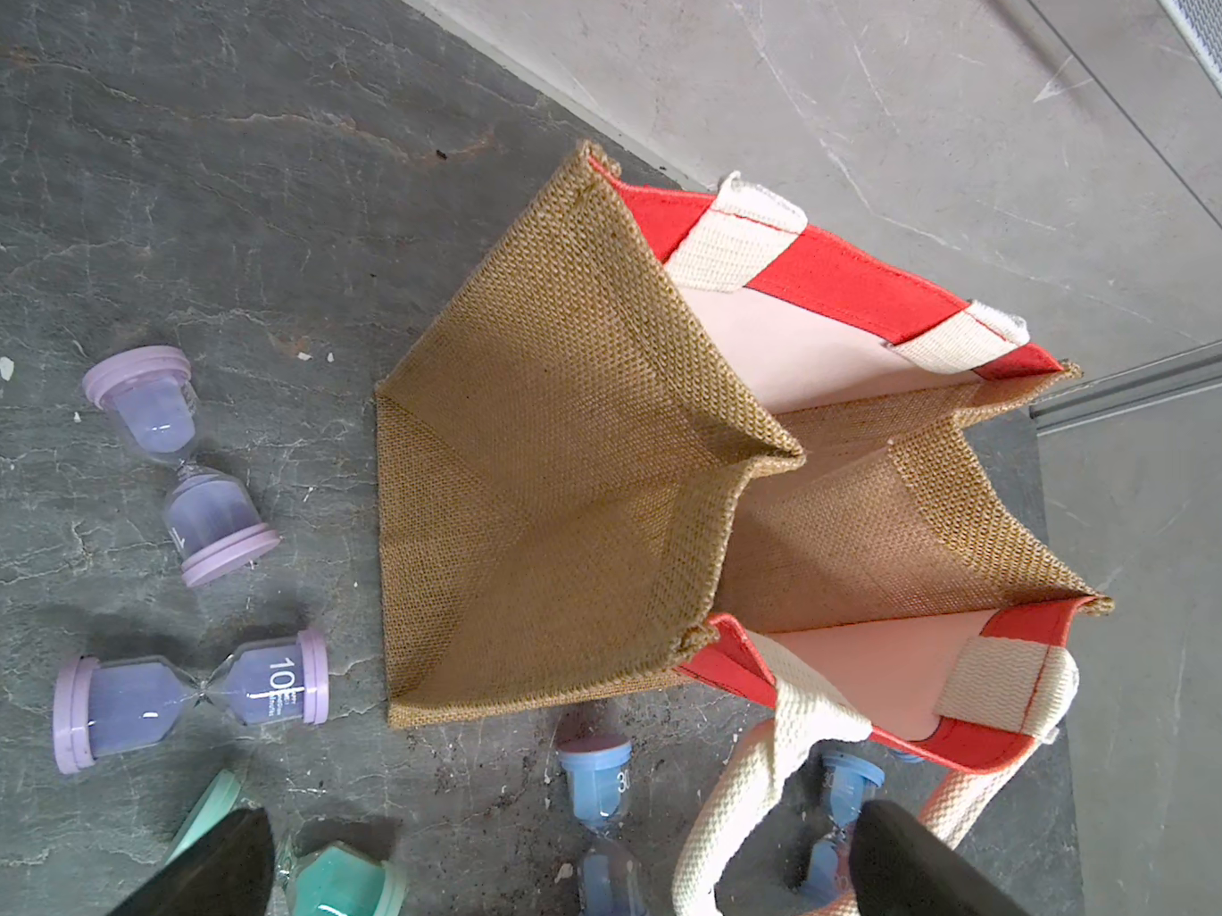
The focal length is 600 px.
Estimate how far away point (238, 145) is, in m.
0.348
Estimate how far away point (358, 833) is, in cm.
31.1
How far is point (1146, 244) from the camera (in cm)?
55.1
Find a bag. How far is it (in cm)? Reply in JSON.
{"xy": [680, 464], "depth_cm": 19.0}
